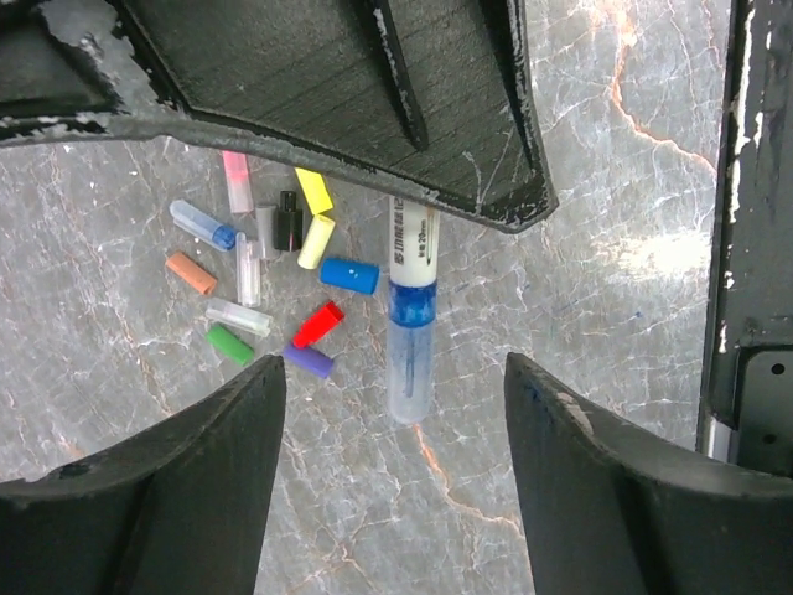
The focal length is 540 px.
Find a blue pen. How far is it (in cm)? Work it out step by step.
Position in the image: (193, 220)
Endpoints: (170, 208), (235, 244)
Apparent size = √((235 − 170)² + (244 − 208)²) = 74 px
True size ≈ 4.5 cm
Depth = focal length × true size ÷ apparent size = 540 × 4.5 ÷ 74 = 32.8 cm
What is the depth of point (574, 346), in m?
0.299
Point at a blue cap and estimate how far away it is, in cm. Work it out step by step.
Position in the image: (351, 275)
Endpoints: (320, 266), (377, 281)
Apparent size = √((377 − 320)² + (281 − 266)²) = 59 px
True size ≈ 3.3 cm
Depth = focal length × true size ÷ apparent size = 540 × 3.3 ÷ 59 = 30.2 cm
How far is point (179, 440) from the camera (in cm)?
8.8
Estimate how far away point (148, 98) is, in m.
0.075
